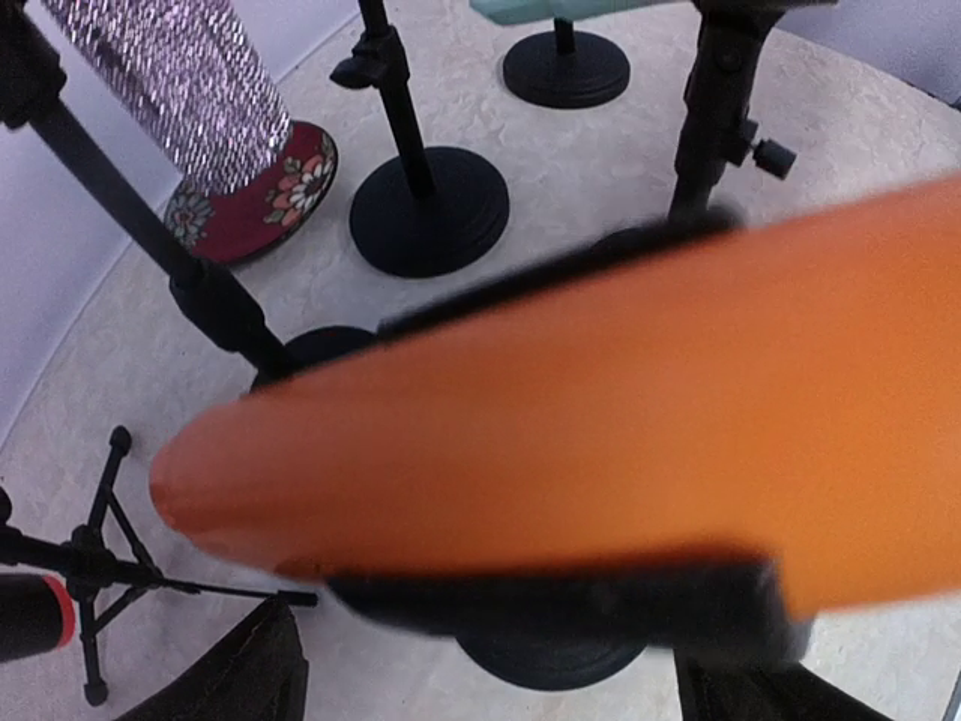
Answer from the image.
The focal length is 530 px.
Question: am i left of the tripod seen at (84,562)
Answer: No.

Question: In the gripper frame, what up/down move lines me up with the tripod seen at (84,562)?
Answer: Move 9.4cm down.

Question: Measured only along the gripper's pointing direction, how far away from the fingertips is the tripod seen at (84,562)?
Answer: Looks like 7.6cm.

